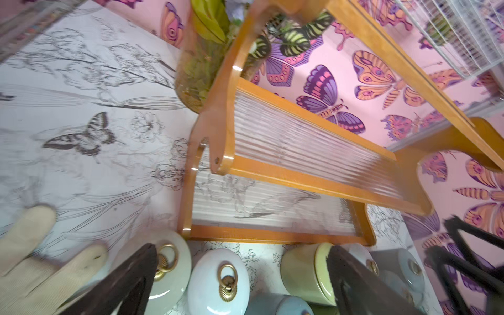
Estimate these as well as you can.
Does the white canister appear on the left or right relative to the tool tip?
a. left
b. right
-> a
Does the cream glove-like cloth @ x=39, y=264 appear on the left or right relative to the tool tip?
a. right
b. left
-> b
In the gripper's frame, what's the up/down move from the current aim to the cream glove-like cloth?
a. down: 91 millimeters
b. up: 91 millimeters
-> a
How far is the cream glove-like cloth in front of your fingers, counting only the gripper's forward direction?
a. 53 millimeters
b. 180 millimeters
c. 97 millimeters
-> a
